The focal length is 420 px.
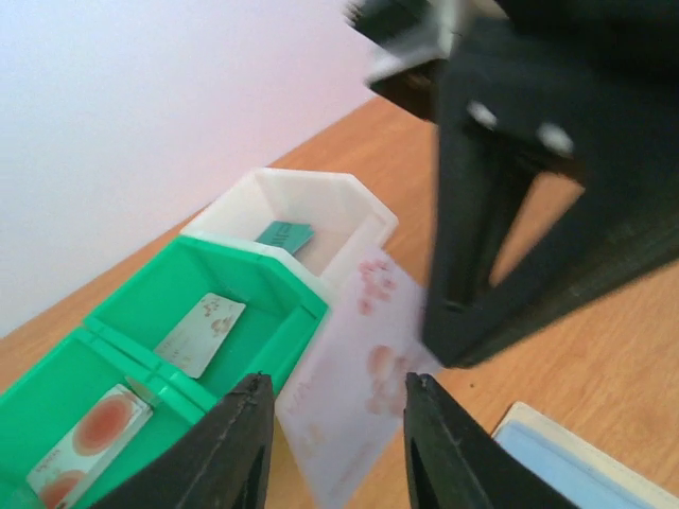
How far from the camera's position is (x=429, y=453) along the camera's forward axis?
0.260ft

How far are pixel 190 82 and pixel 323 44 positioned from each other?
21.8 cm

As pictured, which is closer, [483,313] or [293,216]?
[483,313]

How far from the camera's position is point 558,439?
9.73 inches

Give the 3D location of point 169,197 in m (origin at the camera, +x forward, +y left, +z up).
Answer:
(0.591, 0.238, 0.077)

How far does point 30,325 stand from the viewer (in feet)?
1.740

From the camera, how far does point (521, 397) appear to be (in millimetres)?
276

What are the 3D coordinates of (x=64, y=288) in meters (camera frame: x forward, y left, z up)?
(0.553, 0.365, -0.050)

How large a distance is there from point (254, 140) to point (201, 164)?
9.0 cm

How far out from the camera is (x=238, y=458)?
7.3 centimetres

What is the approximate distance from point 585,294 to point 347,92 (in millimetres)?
670

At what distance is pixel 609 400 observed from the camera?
25.8cm

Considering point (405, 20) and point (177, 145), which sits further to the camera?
point (177, 145)

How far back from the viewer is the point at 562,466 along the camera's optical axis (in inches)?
9.27

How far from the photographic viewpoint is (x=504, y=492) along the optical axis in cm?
5.2

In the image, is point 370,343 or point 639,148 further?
point 370,343

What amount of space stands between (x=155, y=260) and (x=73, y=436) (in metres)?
0.164

